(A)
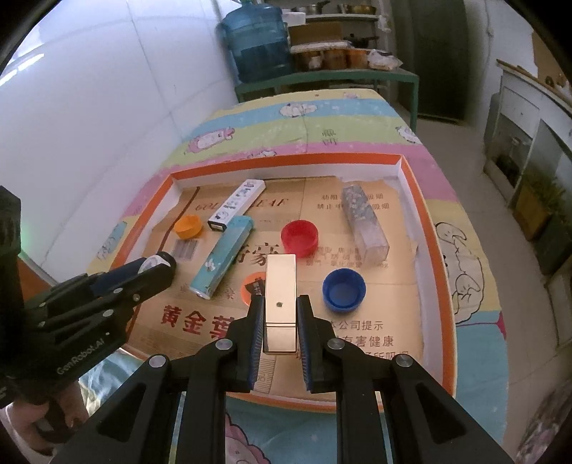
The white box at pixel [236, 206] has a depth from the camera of 21.7 centimetres.
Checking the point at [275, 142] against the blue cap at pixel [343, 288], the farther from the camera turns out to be the point at [275, 142].
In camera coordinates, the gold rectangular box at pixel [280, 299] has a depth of 11.9 centimetres.
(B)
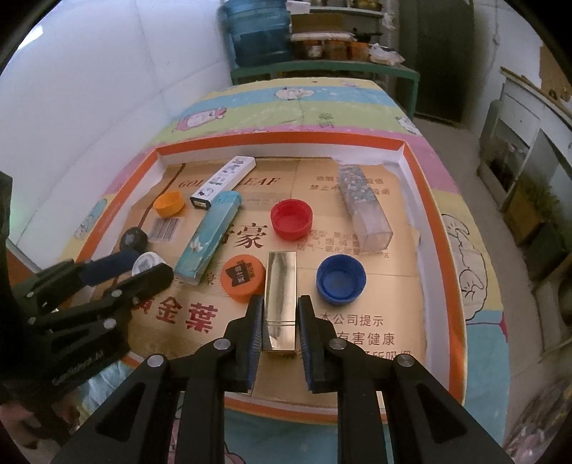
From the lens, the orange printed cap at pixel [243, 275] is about 13.4 centimetres away.
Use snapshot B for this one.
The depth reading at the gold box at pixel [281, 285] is 12.4 centimetres.
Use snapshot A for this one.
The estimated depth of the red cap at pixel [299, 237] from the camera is 18.0 centimetres.
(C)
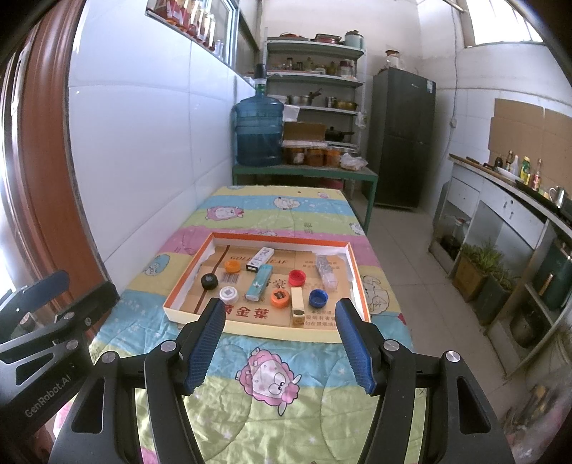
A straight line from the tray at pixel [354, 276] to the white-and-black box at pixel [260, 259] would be 17.8 centimetres long.
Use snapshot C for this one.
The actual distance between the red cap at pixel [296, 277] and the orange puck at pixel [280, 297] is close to 6.5 centimetres.
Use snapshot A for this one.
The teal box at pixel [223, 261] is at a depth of 17.6 centimetres.
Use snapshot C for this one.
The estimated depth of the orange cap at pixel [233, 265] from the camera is 40.0 centimetres.
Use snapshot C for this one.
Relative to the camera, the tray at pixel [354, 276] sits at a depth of 38.0 centimetres.
